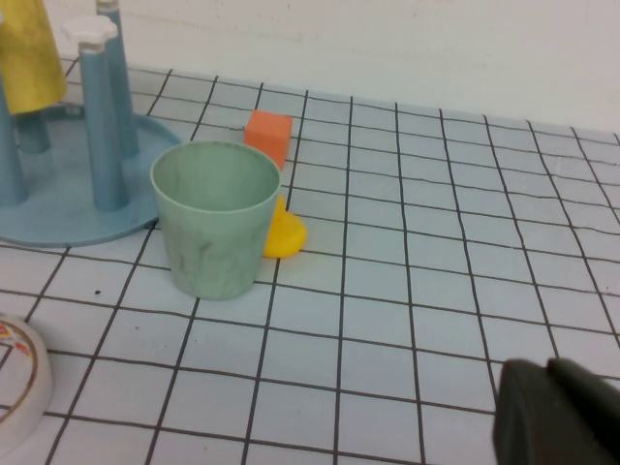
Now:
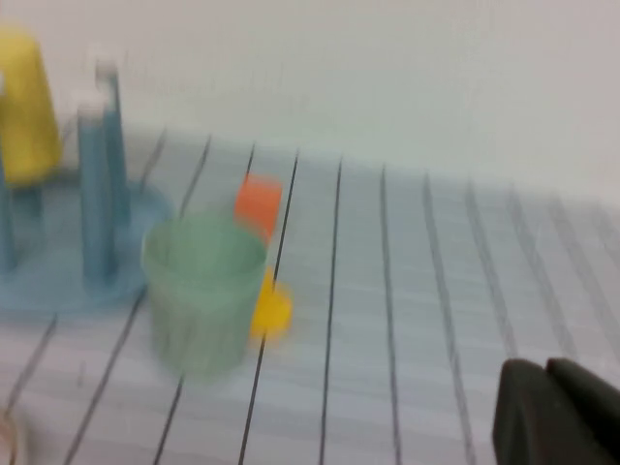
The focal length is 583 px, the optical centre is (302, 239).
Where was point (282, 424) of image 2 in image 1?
[298, 343]
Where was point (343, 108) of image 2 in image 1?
out of view
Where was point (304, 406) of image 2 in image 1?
[320, 325]
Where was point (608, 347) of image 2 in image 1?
out of view
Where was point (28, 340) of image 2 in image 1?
[42, 261]
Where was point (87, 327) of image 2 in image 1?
[101, 249]
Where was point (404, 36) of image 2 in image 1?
out of view
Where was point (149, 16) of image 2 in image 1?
out of view
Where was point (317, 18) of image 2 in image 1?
out of view
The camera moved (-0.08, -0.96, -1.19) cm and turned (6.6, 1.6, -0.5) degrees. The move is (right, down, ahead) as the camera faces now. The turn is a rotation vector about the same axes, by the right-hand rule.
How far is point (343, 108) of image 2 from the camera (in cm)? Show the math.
Same point in image 1: out of view, so can't triangulate
Depth by eye ≈ 57.7 cm
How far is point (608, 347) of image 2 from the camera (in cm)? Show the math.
Same point in image 1: out of view, so can't triangulate
Depth by eye ≈ 50.2 cm
